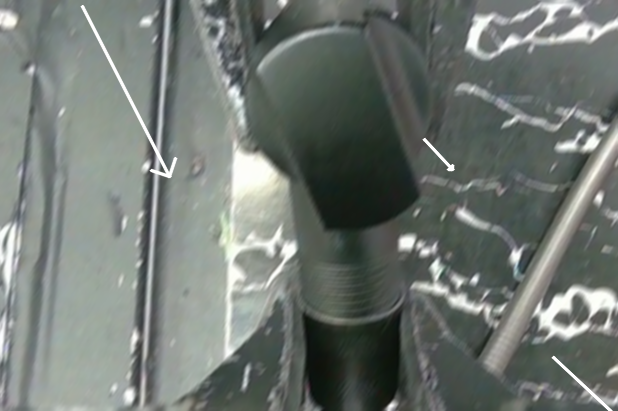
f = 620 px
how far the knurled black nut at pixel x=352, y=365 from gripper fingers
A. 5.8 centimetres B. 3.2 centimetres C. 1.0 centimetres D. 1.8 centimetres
B. 3.2 centimetres
